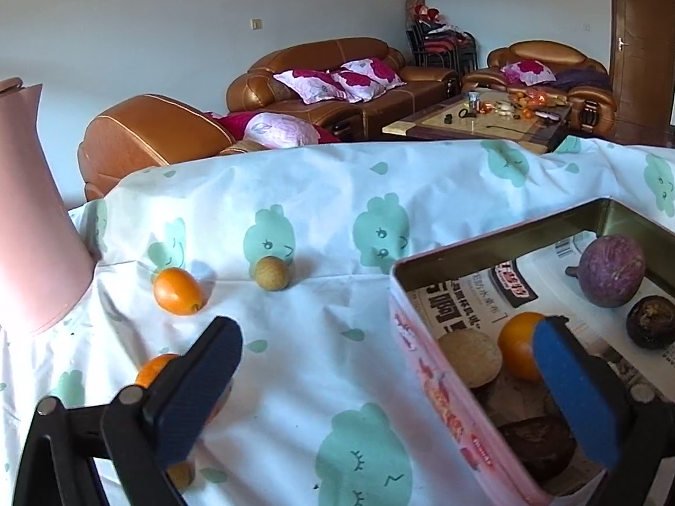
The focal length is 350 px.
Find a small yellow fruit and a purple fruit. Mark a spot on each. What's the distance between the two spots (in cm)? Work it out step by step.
Small yellow fruit: pixel (273, 276), depth ~ 23.7 cm
Purple fruit: pixel (611, 271), depth ~ 17.9 cm
Offset across the image ~ 21.5 cm
Depth offset = 23.7 - 17.9 = 5.8 cm
Straight-line distance = sqrt(offset across the image**2 + depth offset**2) = sqrt(21.5**2 + 5.8**2) = 22.3 cm
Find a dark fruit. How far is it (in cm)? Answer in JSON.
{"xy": [655, 320], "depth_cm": 15.9}
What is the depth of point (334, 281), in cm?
24.9
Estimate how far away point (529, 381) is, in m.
0.16
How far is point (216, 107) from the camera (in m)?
2.31
